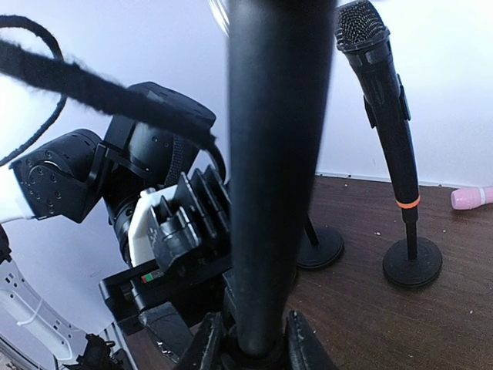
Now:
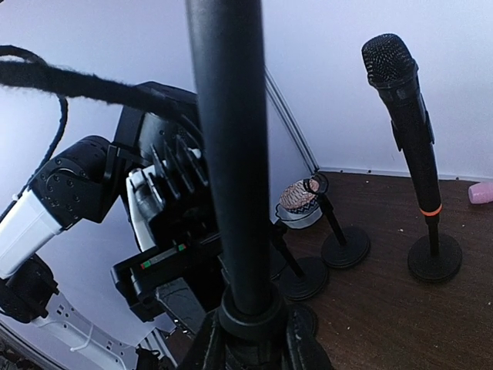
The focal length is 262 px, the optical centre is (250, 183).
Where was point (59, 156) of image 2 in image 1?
moved
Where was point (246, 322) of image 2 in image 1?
on the gripper
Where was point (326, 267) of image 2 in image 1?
[296, 267]
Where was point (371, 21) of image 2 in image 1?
hidden
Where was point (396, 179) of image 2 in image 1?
[376, 183]
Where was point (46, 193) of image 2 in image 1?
moved
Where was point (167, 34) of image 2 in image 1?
[157, 21]
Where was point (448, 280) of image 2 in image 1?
[426, 286]
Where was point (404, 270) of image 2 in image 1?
[378, 274]
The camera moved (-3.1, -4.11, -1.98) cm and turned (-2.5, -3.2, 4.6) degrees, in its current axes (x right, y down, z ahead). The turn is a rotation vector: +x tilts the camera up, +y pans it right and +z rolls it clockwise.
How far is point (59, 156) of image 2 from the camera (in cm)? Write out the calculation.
Match in image 1: it moved, so can't triangulate
Depth by eye ~ 17.3 cm
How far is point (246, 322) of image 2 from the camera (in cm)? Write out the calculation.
Match in image 1: it moves with the camera, so can't triangulate
Depth by eye ~ 6.8 cm
